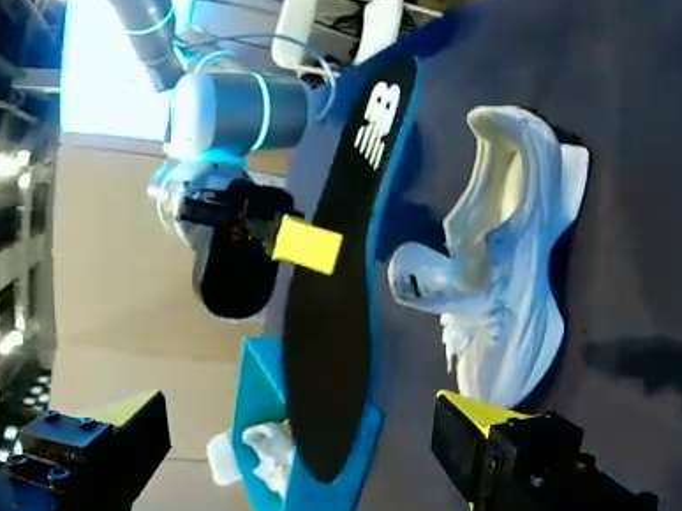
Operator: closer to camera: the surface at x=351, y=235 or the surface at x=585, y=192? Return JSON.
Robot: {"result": "surface at x=351, y=235"}
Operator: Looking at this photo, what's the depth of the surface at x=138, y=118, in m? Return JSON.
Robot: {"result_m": 1.72}
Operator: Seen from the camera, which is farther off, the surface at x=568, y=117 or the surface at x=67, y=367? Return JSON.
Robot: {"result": "surface at x=67, y=367"}
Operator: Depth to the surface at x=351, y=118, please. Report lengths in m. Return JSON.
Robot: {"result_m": 0.23}
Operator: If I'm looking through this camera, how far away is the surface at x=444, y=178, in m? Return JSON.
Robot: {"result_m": 0.49}
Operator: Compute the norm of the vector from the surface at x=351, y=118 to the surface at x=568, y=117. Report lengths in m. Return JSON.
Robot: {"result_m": 0.26}
